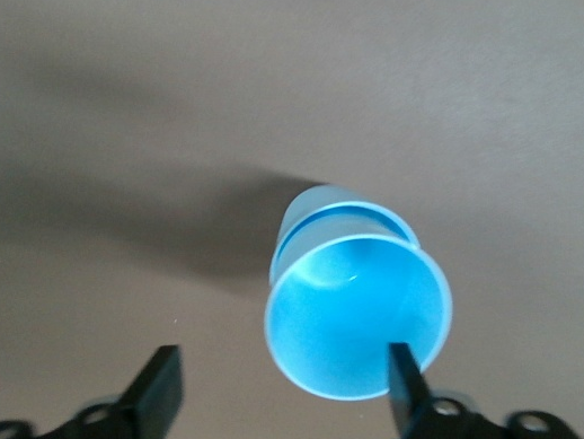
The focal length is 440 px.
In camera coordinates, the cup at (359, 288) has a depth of 26.9 cm.
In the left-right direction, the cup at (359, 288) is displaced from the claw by 3.9 cm to the right.
